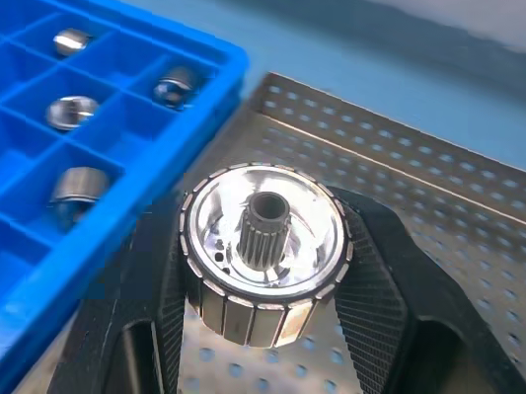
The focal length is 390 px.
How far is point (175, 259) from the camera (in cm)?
7.2
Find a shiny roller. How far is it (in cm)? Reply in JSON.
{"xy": [265, 251], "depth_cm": 7.4}
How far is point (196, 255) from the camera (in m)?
0.075
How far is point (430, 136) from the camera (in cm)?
27.2
